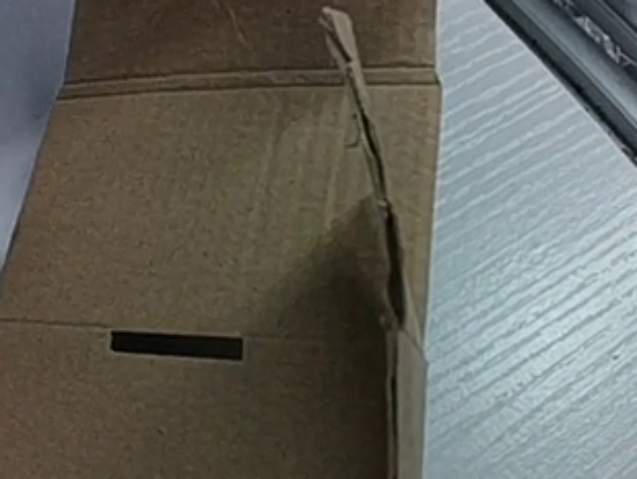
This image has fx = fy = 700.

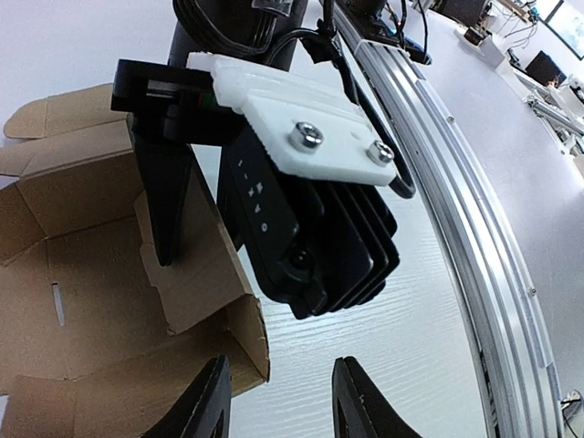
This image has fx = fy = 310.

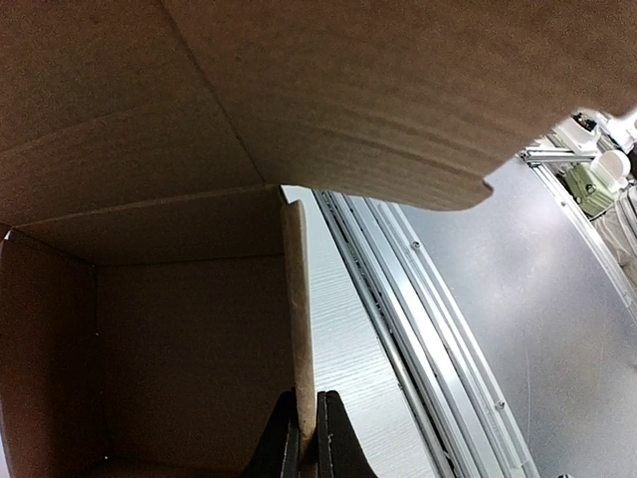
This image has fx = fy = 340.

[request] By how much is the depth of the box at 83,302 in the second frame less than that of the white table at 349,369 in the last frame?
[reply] 183 mm
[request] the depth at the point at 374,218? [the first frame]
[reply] 141 mm
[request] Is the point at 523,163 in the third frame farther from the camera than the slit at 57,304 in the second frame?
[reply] Yes
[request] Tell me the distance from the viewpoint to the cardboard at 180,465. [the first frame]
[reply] 129 mm
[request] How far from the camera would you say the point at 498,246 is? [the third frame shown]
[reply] 488 mm
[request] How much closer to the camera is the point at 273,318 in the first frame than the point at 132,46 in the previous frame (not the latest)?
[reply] 165 mm
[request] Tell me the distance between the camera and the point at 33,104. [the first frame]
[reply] 191 mm
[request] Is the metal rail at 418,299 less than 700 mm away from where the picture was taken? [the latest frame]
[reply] Yes
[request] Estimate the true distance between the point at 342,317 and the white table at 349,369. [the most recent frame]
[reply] 63 mm
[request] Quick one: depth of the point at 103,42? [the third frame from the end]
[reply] 171 mm
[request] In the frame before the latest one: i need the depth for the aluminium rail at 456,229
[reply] 284 mm
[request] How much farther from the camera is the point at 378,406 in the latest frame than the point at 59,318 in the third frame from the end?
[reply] 185 mm
